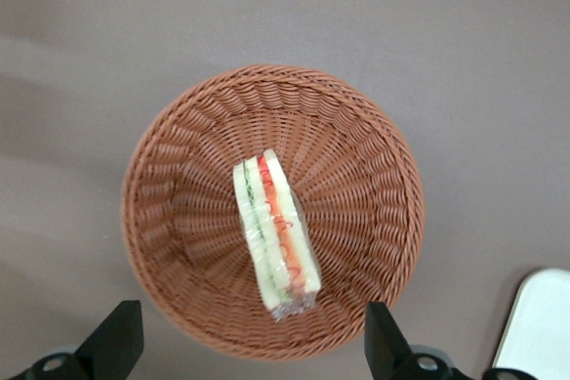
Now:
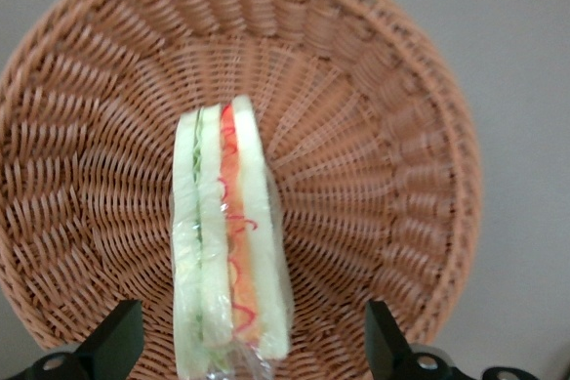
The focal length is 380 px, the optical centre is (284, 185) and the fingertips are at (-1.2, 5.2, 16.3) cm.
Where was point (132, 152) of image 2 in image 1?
[204, 193]
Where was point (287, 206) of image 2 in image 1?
[306, 211]
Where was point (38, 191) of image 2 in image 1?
[153, 226]
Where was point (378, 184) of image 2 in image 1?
[361, 188]
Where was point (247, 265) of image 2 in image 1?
[291, 245]
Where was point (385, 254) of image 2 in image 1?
[374, 232]
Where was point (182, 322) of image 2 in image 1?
[263, 280]
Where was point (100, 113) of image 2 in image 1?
[180, 172]
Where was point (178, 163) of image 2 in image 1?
[239, 196]
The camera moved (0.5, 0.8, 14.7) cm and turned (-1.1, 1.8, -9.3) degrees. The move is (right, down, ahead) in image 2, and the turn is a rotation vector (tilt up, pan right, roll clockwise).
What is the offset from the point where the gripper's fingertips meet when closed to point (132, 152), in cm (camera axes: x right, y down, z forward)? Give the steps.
Same point in image 1: (204, 193)
Lens distortion: small
With the camera's turn undone = (204, 193) rotated by (1.1, -1.8, 9.3) degrees = (192, 172)
Parallax in x = 192 - 132 = 60 px
Pixels from centre = 192 - 284 = -92 px
Depth = (focal length * move right - pixels from centre * move ahead) / parallax = (380 * 0.5 - (-92) * 14.7) / 60 = (190 - (-1352.4)) / 60 = 1542.4 / 60 = 25.7 cm
Right of the camera = (x - centre x) * depth / focal length = (132 - 284) * 25.7 / 380 = -10.3 cm
Down from the camera = (y - centre y) * depth / focal length = (152 - 185) * 25.7 / 380 = -2.2 cm
From the fingertips = (right, down, depth) - fingertips = (-10.3, -2.2, 25.7) - (-1.2, 5.2, 16.3) = (-9.1, -7.4, 9.4) cm
If I closed now, would that point be between the fingertips? no
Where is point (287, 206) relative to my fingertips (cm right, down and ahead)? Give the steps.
Same point in image 1: (306, 211)
Lens distortion: small
With the camera's turn undone = (306, 211) rotated by (1.1, -1.8, 9.3) degrees = (290, 206)
Parallax in x = 290 - 287 = 3 px, too small to triangulate
Depth ~ 25.6 cm
Right of the camera = (x - centre x) * depth / focal length = (287 - 284) * 25.6 / 380 = 0.2 cm
Down from the camera = (y - centre y) * depth / focal length = (206 - 185) * 25.6 / 380 = 1.4 cm
From the fingertips = (right, down, depth) - fingertips = (0.2, 1.4, 25.6) - (-1.2, 5.2, 16.3) = (1.4, -3.8, 9.3) cm
If I closed now, would that point be between the fingertips? no
